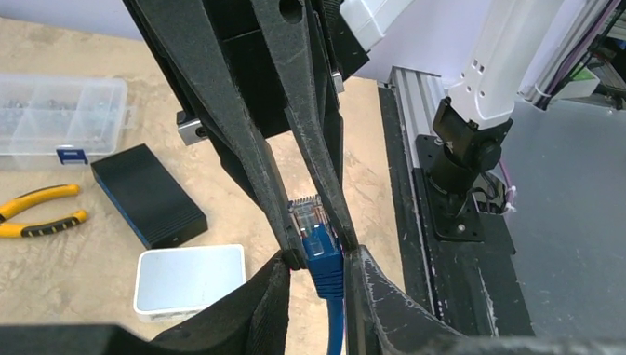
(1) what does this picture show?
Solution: it shows a robot workspace where black grippers hold the end of a blue cable over a table with a few tools and boxes.
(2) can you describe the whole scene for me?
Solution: black gripper fingers are holding a blue cable connector above a tan work surface. on the left there are yellow-handled pliers, a black box, a small white container and a clear compartment case. on the right, a white robot arm with a black base stands by a grey floor.
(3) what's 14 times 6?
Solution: 14 times 6 is 84.
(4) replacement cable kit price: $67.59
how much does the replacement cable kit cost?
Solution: the kit costs $67.59.
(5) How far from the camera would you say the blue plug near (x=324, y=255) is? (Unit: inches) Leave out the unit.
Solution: 5.1
